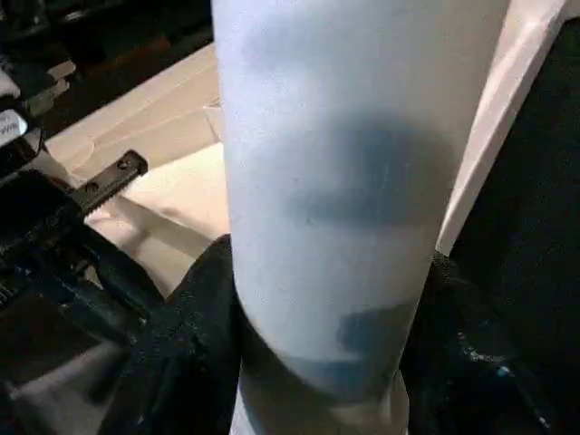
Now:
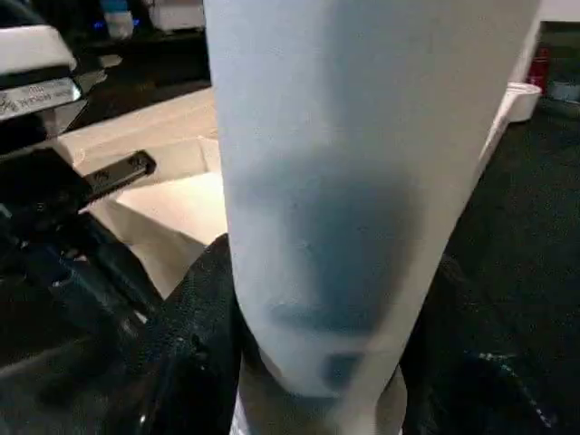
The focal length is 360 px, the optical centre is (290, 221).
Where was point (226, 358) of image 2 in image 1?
on the gripper
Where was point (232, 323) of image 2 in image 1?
on the gripper
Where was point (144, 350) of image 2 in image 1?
on the gripper
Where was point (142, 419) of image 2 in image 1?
on the gripper
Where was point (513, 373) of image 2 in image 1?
on the gripper
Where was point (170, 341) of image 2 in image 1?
on the gripper
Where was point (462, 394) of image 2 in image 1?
on the gripper
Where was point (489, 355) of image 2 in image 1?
on the gripper
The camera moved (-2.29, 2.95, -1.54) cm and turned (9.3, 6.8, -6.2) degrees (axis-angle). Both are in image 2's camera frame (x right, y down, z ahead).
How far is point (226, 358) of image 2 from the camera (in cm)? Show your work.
Match in image 1: it moves with the camera, so can't triangulate
Depth by eye ≈ 6.7 cm
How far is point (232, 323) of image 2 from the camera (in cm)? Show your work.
Match in image 1: it moves with the camera, so can't triangulate
Depth by eye ≈ 7.1 cm
